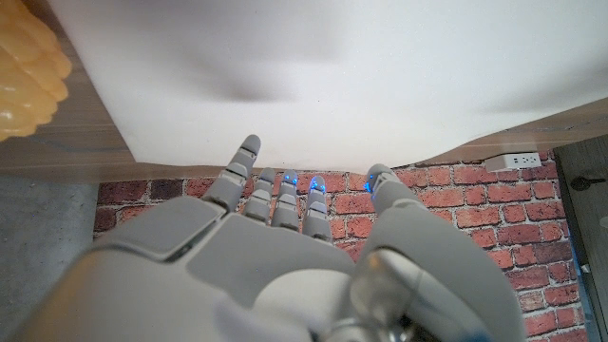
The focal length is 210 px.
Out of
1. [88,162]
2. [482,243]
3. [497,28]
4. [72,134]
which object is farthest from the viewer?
[482,243]

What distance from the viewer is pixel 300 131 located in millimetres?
335

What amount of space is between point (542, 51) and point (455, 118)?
0.13m

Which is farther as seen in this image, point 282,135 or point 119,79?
point 282,135

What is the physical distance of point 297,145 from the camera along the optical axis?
0.40 m

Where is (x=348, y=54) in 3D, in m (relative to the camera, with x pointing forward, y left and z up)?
(0.188, -0.036, 0.102)

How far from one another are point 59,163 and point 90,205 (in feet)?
0.75

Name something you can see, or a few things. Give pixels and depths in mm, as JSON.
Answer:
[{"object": "foam", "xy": [361, 77], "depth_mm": 221}]

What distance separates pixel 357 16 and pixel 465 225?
0.81m

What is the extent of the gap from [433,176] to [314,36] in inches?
28.39

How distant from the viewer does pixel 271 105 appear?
25.5 centimetres

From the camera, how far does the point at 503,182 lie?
77.6 cm

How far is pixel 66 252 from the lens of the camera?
1.882 feet

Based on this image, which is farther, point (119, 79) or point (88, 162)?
point (88, 162)

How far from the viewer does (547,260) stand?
2.479ft

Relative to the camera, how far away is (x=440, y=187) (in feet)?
2.41

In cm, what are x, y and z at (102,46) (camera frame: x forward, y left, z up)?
(15.7, 15.2, 9.1)

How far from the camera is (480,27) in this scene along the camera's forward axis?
0.17 meters
